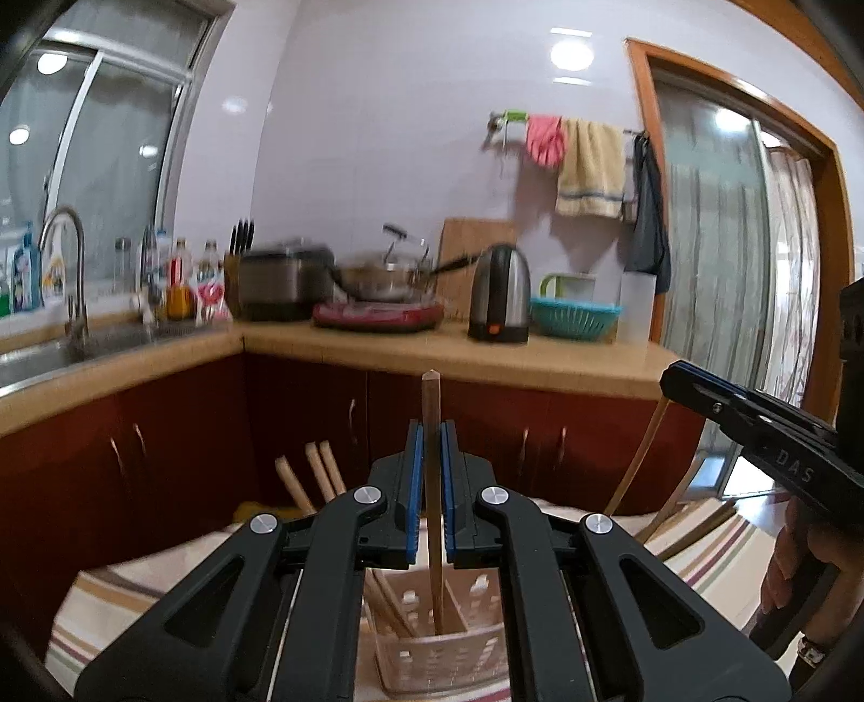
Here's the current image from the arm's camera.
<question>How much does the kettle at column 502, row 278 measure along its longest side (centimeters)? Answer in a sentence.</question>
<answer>Taking its longest dimension, the kettle at column 502, row 278 measures about 21.7 centimeters.</answer>
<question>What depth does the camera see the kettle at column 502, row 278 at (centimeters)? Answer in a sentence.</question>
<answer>From the lens, the kettle at column 502, row 278 is about 70.1 centimeters away.</answer>
